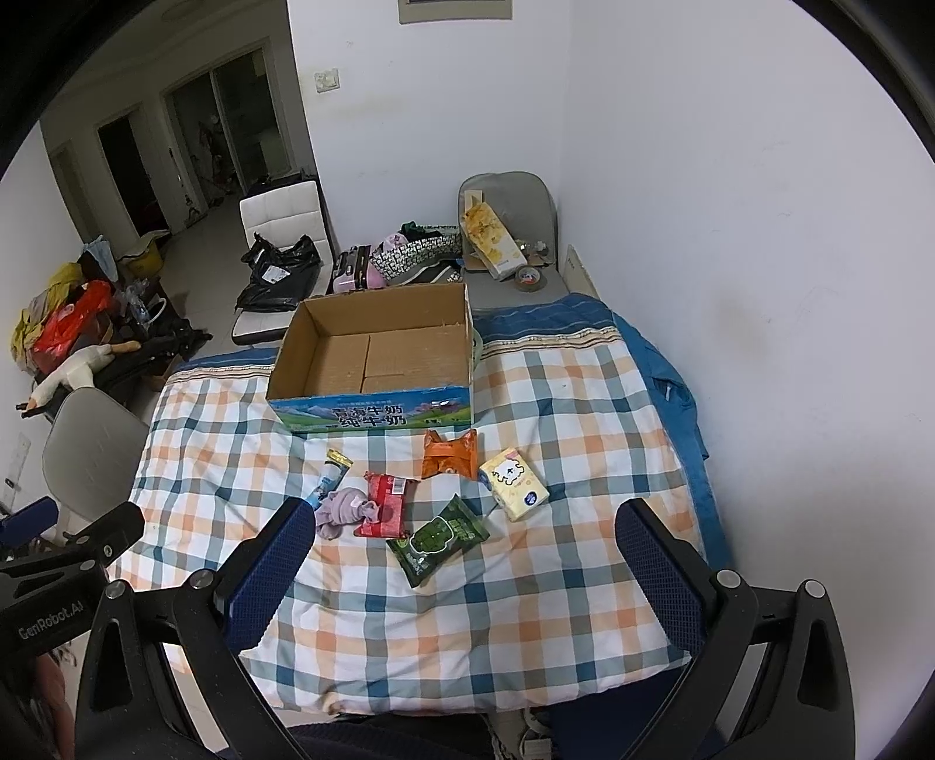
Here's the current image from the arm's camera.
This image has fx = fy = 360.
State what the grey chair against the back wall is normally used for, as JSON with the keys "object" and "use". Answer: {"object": "grey chair", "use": "sitting on"}
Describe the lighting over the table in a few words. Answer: Fairly even indoor light, no harsh shadows.
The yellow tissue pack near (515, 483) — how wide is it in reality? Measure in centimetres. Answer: 7.0 centimeters
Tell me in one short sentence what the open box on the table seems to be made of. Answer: It seems to be made of cardboard.
